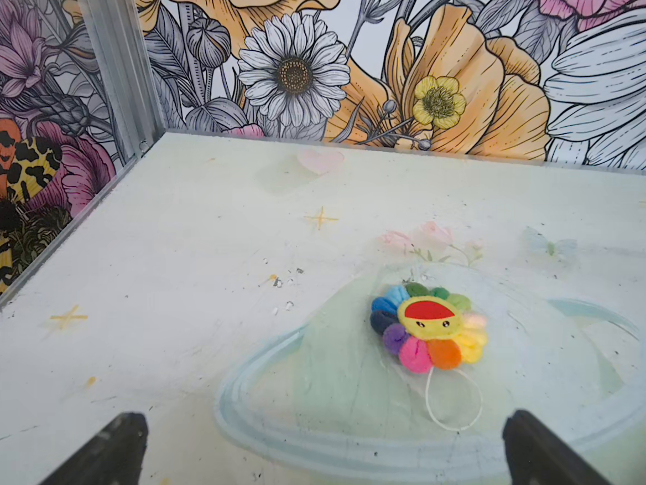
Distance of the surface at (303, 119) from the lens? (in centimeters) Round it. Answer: 45 cm
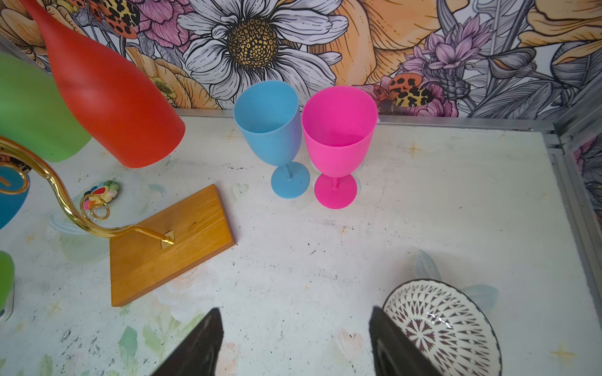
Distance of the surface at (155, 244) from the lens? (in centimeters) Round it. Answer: 37 cm
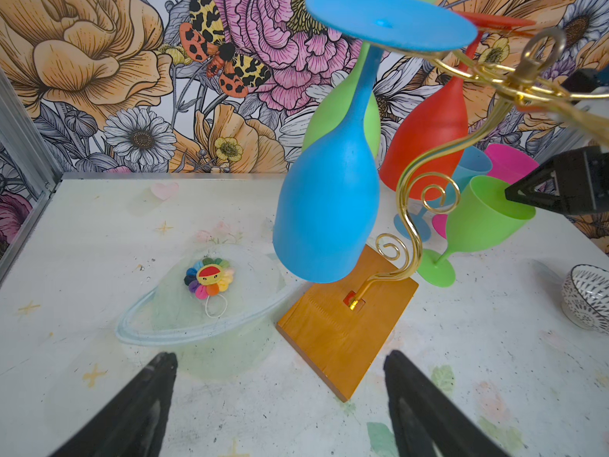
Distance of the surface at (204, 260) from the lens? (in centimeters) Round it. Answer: 40 cm
